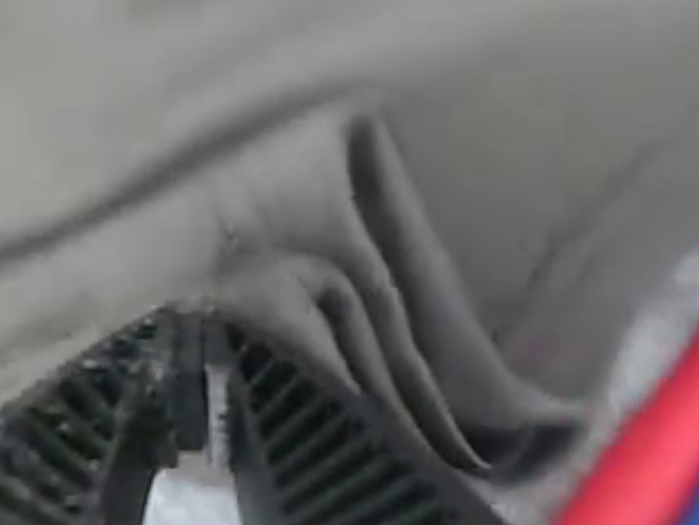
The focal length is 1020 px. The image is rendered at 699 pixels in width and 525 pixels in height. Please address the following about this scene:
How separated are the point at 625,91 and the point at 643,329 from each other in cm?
4.7

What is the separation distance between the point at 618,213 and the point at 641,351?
0.03m

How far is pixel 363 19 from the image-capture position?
0.479 ft

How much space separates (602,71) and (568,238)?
28mm

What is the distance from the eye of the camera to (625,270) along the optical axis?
169mm

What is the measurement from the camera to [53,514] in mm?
94

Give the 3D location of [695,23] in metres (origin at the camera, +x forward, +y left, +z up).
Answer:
(0.149, -0.049, 0.034)

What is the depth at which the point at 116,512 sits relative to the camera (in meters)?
0.10

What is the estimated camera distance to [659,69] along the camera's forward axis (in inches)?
5.97

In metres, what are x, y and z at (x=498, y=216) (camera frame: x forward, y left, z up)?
(0.163, -0.023, 0.007)

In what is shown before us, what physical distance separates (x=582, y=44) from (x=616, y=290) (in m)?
0.04

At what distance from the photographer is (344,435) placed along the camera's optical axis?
11.0cm

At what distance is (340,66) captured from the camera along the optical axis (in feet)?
0.49

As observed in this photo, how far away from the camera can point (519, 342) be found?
0.17m

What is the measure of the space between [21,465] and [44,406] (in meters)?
0.01

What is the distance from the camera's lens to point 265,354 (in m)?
0.13

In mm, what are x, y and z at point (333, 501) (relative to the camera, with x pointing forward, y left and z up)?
(99, 2, -23)
